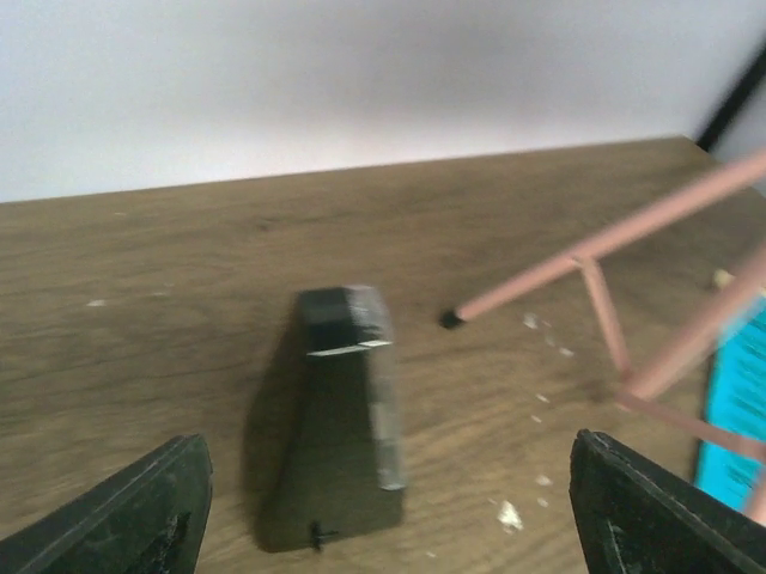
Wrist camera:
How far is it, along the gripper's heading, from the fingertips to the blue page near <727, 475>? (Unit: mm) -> 216 mm.
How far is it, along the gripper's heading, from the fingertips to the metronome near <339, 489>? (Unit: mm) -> 122 mm.
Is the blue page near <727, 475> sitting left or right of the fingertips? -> Right.
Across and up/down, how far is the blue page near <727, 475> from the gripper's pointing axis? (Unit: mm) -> 284 mm right; 232 mm down.
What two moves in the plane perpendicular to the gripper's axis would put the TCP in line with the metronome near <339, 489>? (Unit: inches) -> 1.1 in left; 5.6 in down.
